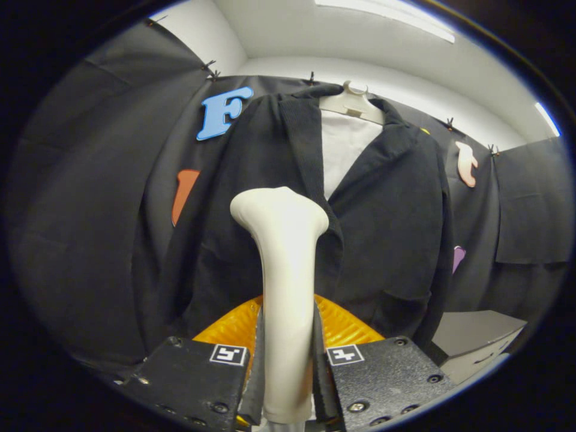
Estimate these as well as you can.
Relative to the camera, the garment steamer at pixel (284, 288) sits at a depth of 4.3 inches.
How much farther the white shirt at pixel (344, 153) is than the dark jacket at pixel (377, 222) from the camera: 1.4 inches.
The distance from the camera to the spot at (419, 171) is 10.0 inches.
